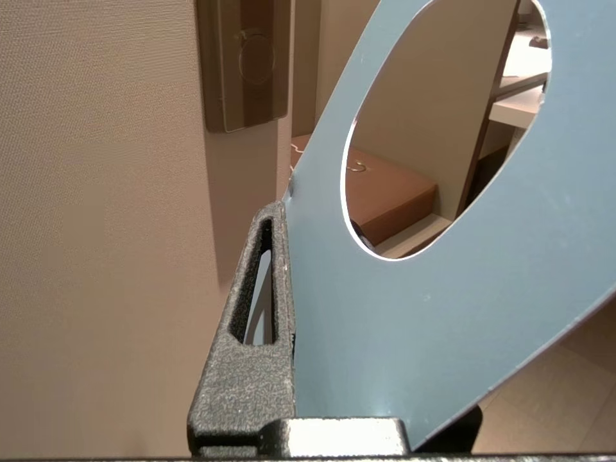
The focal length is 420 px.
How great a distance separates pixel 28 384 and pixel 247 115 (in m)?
0.272

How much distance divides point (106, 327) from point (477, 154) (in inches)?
35.24

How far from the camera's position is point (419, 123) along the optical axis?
103.9cm

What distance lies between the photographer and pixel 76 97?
24.8 centimetres

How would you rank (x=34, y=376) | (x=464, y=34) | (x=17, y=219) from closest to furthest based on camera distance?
1. (x=17, y=219)
2. (x=34, y=376)
3. (x=464, y=34)

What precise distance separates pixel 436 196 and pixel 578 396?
25.99 inches

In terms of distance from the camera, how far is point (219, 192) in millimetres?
373

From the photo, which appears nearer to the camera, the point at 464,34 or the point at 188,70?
the point at 188,70

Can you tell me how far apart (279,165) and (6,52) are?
25.0cm

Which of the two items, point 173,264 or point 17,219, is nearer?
point 17,219

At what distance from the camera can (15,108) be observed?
0.225 meters

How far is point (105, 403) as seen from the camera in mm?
362

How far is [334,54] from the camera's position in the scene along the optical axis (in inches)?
44.65

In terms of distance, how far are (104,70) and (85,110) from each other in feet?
0.092

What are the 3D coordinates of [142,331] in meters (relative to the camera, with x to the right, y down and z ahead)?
(-0.152, 0.092, 0.365)

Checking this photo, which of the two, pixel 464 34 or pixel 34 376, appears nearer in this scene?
pixel 34 376

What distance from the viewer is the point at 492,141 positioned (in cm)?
99.3

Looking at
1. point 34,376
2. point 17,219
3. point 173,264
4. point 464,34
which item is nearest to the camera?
point 17,219

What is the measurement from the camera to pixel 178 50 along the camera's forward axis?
28.8 cm

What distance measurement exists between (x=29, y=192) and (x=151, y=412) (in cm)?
27.4

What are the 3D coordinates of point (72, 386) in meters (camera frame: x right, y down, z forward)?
(-0.198, 0.131, 0.327)

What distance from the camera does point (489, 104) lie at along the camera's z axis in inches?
35.95

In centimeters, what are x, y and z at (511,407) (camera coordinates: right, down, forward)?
(52.6, 46.2, 112.1)
